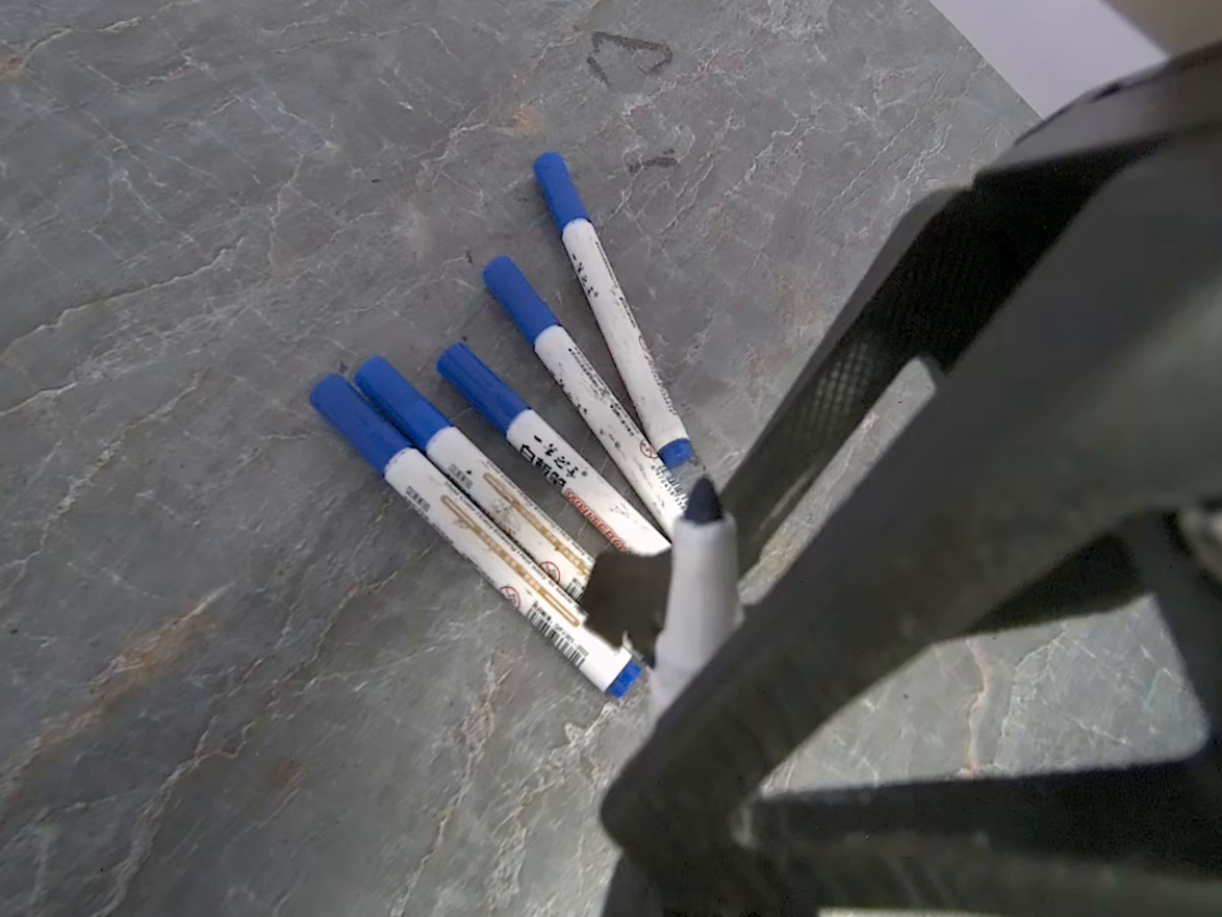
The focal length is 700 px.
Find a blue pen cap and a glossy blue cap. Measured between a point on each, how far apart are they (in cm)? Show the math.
Blue pen cap: at (461, 366), depth ≈ 24.9 cm
Glossy blue cap: at (342, 406), depth ≈ 22.9 cm
Offset across the image ≈ 3.6 cm
Depth offset = 24.9 - 22.9 = 2.0 cm
Total distance = √(offset across the image² + depth offset²) = √(3.6² + 2.0²) = 4.1 cm
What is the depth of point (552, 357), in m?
0.263
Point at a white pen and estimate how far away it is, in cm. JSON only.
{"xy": [586, 388], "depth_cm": 25.9}
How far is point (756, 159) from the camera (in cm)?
35.1
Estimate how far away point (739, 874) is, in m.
0.073
